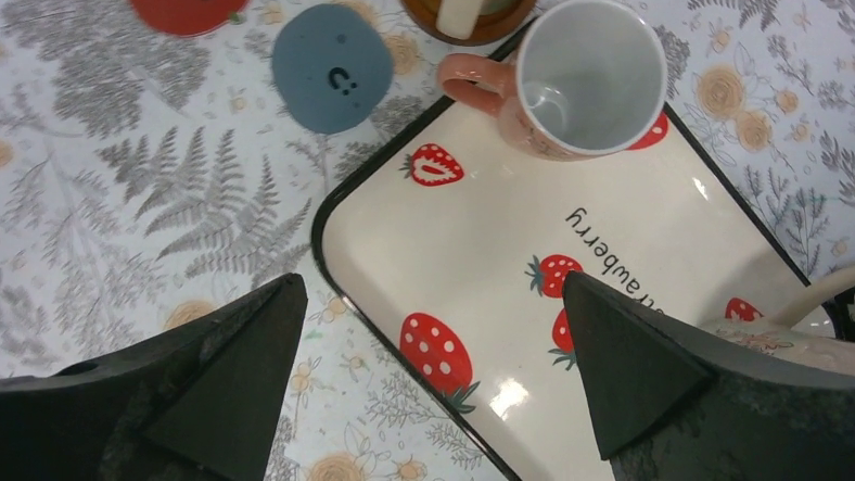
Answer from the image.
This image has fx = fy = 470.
(1) The pink-handled cup is to the right of the end effector, true?
Solution: Yes.
(2) The strawberry tray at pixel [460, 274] is to the right of the end effector, true?
Solution: Yes.
(3) The grey-blue coaster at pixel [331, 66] is to the right of the end effector, true?
Solution: No.
(4) How far forward, along the gripper's axis, is the strawberry tray from the tips of the jaws (meters)? No need to be exact. Use a full sentence.
Solution: Along the tool axis, the strawberry tray sits beyond the tool tip by 0.11 m.
(5) Looking down the gripper's axis, how far ahead of the tips is the pink-handled cup (meters)? No need to be exact. Use a full sentence.
Solution: Looking down the gripper's axis, the fingertips are behind the pink-handled cup by 0.18 m.
(6) How far ahead of the fingertips, along the gripper's axis, is the grey-blue coaster (meters)? No need to be exact. Use a full sentence.
Solution: The forward distance from the fingertips along the approach axis to the grey-blue coaster is 0.22 m.
